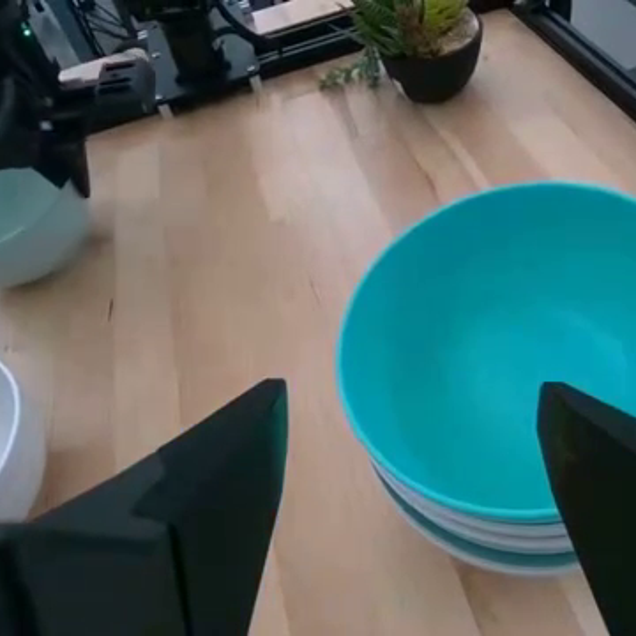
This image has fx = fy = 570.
Would the teal bowl located at (546, 283) remain out ahead of the end effector after it moves 9 in forward?
Options: No | Yes
Answer: No
Measure the sideways offset of the teal bowl located at (546, 283) from the jaws.
Options: left 3 in | right 3 in
Answer: right 3 in
